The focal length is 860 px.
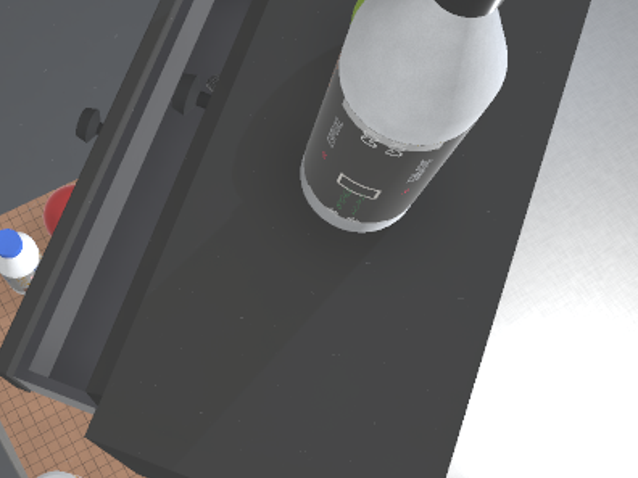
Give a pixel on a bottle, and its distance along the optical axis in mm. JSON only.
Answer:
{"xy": [411, 79], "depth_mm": 339}

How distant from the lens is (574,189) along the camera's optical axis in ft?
3.900

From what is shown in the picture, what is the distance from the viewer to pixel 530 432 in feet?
3.542

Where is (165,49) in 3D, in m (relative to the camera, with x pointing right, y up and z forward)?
(-0.119, 0.147, 0.667)

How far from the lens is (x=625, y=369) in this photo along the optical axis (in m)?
1.124

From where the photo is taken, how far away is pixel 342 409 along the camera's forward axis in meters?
0.454

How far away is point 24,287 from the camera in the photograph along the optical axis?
993 millimetres

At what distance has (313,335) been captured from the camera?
0.464 meters

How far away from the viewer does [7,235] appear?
35.76 inches

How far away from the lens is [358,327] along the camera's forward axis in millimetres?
469

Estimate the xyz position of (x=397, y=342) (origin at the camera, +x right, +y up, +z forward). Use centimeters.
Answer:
(4.2, -5.6, 47.0)

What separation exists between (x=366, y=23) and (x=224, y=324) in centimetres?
18.4
